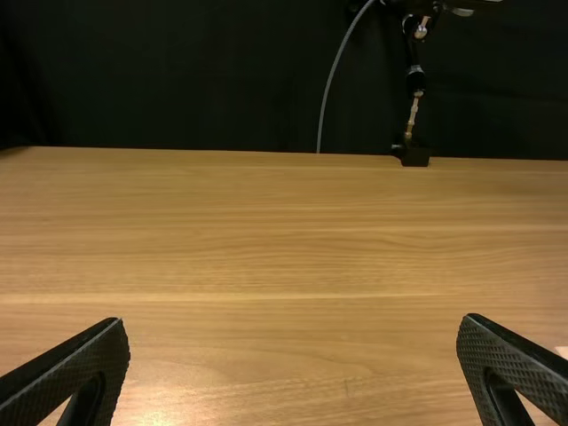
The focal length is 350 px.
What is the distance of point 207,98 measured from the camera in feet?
2.029

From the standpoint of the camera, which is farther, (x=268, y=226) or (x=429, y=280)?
(x=268, y=226)

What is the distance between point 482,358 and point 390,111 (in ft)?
2.131

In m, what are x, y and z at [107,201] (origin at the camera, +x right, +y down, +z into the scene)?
(-0.227, -0.012, 0.438)

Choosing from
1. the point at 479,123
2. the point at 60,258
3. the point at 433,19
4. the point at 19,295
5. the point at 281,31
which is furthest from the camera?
the point at 479,123

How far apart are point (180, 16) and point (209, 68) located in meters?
0.088

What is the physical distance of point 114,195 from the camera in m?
0.452

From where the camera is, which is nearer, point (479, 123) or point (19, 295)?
point (19, 295)

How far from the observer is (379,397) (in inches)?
9.18

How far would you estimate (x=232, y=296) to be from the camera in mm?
307

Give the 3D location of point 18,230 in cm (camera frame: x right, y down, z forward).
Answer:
(-29.3, 2.1, 37.5)

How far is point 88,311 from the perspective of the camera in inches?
11.16

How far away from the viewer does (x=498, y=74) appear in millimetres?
654

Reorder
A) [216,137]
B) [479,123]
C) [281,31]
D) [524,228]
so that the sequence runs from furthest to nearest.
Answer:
1. [479,123]
2. [216,137]
3. [281,31]
4. [524,228]

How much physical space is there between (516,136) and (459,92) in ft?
0.564

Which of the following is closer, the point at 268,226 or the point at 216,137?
the point at 268,226

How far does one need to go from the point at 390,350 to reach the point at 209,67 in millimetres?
526

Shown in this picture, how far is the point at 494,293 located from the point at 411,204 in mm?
173

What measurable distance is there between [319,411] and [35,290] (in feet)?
0.850

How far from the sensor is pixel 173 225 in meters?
0.398

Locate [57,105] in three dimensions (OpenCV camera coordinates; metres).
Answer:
(-0.401, -0.185, 0.599)

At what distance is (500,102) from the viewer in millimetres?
680

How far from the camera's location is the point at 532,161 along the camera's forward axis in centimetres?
65.0
